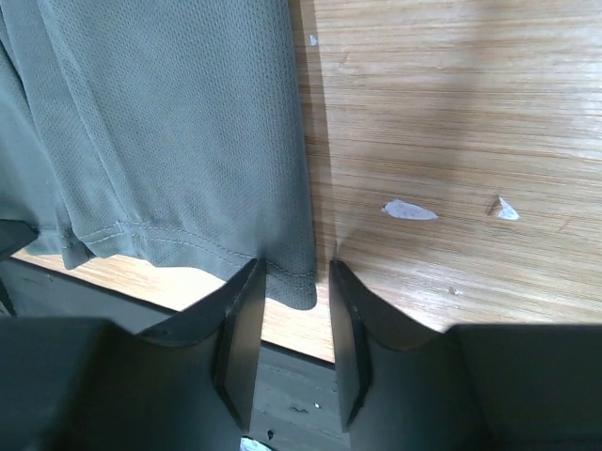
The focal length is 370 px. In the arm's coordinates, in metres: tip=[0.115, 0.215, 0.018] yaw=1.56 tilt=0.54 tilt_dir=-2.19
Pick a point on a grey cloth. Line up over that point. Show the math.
Grey cloth: pixel (151, 129)
Going straight down, the gripper lands at: (295, 269)
Error right in the image ≈ -0.062 m
Error up in the image ≈ 0.049 m
Image right, in the arm's axes = (cos(yaw), sin(yaw)) = (cos(1.56), sin(1.56)) = (0.011, 1.000)
Image up, in the arm's axes = (-sin(yaw), cos(yaw)) = (-1.000, 0.011)
Move = error right × image right + error up × image up = -0.062 × (0.011, 1.000) + 0.049 × (-1.000, 0.011) = (-0.050, -0.061) m
Target = tip + move = (0.115, 0.215) + (-0.050, -0.061) = (0.065, 0.154) m
Distance to move = √((-0.050)² + (-0.061)²) = 0.079 m
Lined up before the move (within 0.02 m)? 0.079 ≥ 0.02, so no
